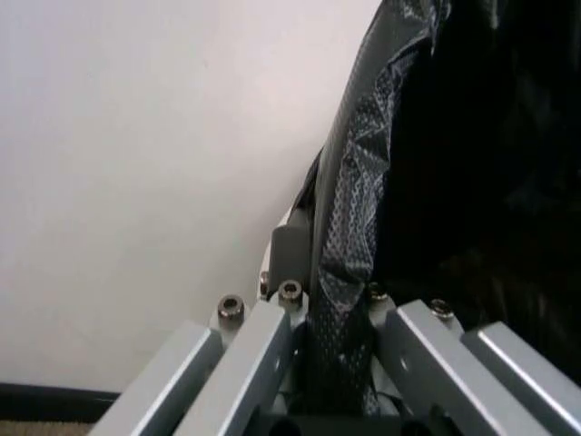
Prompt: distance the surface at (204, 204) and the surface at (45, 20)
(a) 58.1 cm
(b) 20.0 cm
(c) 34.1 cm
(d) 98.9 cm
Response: (b)

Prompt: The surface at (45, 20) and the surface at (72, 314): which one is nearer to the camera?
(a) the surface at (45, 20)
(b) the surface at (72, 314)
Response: (a)

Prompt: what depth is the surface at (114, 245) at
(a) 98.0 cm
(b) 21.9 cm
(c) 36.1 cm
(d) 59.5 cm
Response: (c)

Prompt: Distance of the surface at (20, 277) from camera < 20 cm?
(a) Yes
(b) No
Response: (b)

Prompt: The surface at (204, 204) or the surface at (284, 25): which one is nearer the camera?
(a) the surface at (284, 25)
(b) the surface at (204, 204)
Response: (a)

